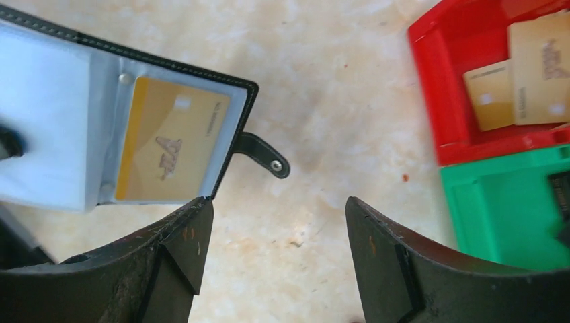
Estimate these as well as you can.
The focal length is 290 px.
So in this frame, is the gripper off to the right or the left of the gold credit card?
Answer: right
Which direction, right or left, takes the gripper closer to the red bin at (443, 101)?
Answer: right
